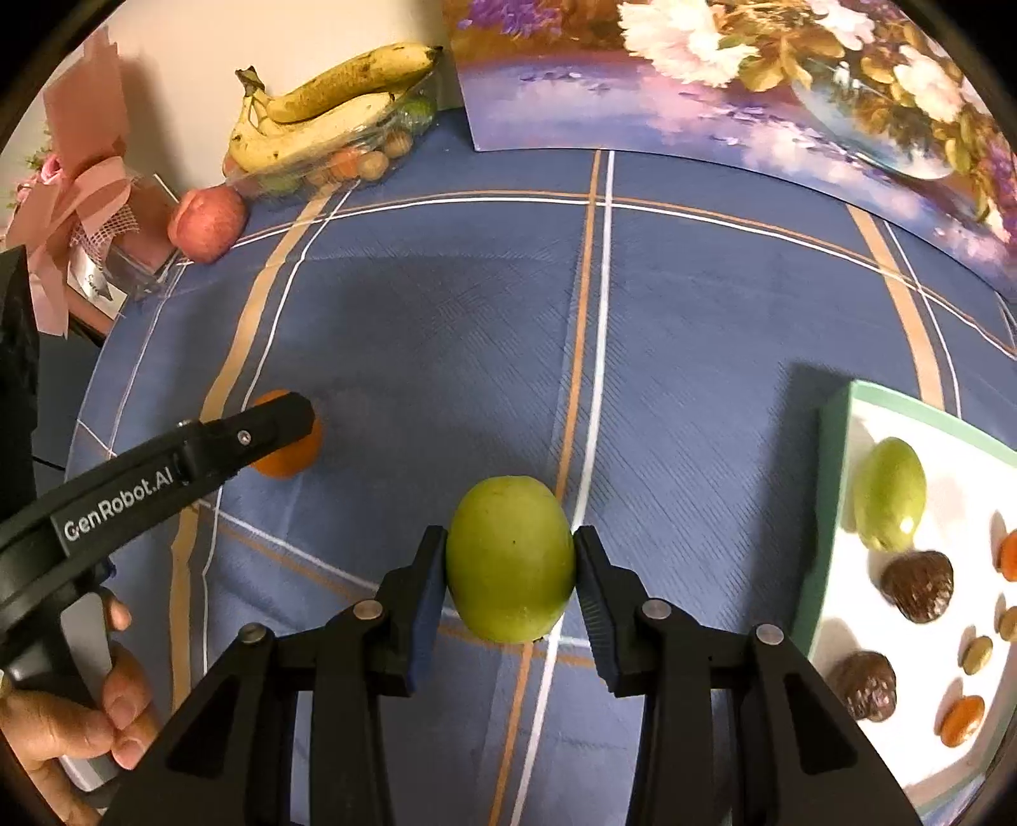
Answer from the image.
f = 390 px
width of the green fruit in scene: 3.6 centimeters
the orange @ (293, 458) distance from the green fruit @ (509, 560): 10.5 centimeters
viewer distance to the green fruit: 9.7 centimeters
